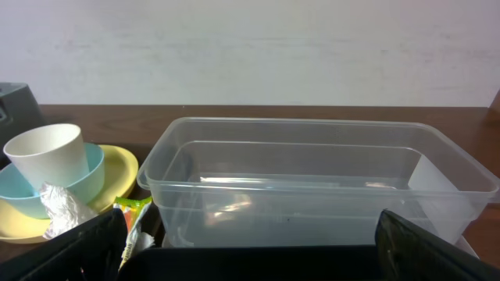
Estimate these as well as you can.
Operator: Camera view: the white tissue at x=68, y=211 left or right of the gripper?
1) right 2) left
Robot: 2)
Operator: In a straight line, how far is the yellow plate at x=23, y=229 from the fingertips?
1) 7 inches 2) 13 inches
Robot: 2)
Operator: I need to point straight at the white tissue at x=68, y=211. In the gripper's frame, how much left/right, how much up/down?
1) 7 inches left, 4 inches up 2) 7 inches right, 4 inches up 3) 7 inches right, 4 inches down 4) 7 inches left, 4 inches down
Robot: 4)
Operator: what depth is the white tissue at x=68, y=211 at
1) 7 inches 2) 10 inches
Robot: 2)
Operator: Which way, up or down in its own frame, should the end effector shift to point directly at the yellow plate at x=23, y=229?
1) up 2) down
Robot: 2)
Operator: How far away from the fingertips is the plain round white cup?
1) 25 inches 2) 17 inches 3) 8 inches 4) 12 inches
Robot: 4)
